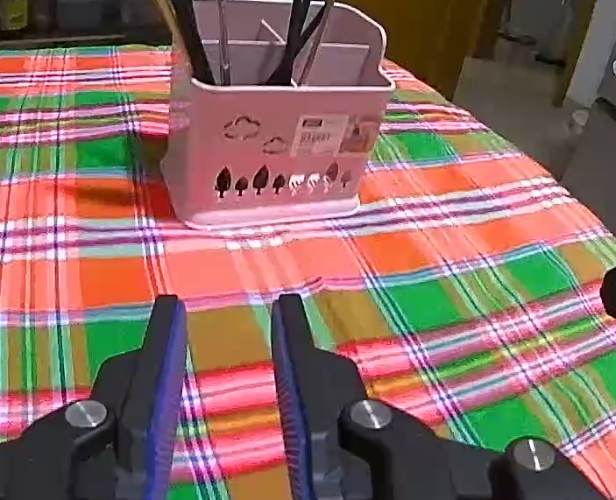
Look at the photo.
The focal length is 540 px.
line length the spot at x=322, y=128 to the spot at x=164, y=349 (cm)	28.7
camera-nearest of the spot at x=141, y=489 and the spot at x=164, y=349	spot at x=141, y=489
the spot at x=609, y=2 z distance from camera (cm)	250.1
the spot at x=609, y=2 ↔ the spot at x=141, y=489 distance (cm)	331.8
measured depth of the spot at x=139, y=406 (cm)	8.5
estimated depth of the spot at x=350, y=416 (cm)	8.5
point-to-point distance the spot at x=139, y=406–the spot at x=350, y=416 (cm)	3.5
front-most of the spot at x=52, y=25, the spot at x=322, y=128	spot at x=322, y=128
